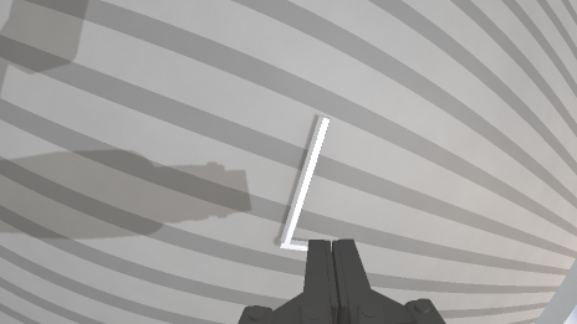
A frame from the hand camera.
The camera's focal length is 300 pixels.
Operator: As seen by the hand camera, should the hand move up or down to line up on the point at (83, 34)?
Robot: It's up.
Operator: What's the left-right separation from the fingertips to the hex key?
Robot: 1.0 cm to the left.
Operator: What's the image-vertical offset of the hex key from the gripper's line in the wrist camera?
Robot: Nudge it 0.4 cm up.
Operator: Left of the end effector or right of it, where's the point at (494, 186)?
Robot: Looks like right.
